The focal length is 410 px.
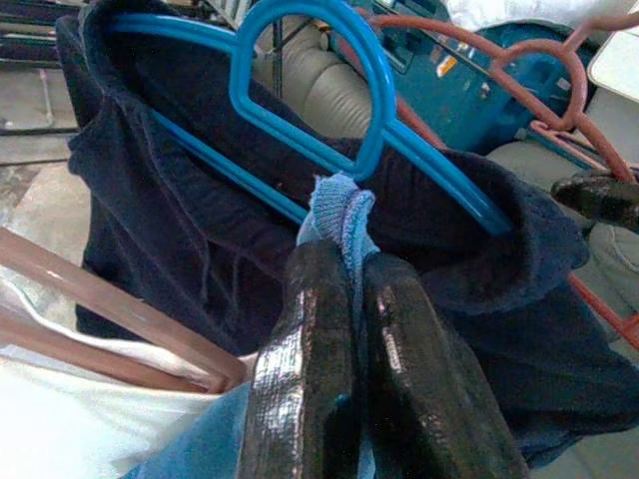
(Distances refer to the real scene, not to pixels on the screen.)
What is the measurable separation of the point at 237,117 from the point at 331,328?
6.64 inches

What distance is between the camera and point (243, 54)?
0.179m

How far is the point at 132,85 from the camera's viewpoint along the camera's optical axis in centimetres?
21.9

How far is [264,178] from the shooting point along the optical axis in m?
0.214

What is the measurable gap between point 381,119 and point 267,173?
0.077 meters

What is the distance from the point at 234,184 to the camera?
0.715 ft

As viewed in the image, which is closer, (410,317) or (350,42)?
(410,317)

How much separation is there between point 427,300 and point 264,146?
0.156 metres

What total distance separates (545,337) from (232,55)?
187mm

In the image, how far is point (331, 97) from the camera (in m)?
0.987

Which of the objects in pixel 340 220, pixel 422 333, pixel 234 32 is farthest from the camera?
pixel 234 32

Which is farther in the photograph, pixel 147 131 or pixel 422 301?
pixel 147 131

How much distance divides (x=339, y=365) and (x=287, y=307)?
0.016 meters

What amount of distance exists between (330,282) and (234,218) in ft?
0.477

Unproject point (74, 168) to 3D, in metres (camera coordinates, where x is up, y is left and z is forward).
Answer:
(0.046, 0.161, 0.262)

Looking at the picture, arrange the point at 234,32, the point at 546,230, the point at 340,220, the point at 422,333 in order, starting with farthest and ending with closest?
the point at 234,32
the point at 546,230
the point at 340,220
the point at 422,333

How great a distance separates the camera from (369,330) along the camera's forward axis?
0.071 meters

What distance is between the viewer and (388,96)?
15.2cm

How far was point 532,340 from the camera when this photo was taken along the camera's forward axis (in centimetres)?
17.3

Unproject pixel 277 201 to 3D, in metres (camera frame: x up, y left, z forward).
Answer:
(0.019, 0.023, 0.207)

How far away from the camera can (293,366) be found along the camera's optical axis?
6.0cm

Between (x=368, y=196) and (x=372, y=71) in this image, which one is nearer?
(x=368, y=196)

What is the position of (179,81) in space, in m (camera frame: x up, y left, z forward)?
(0.084, 0.076, 0.214)
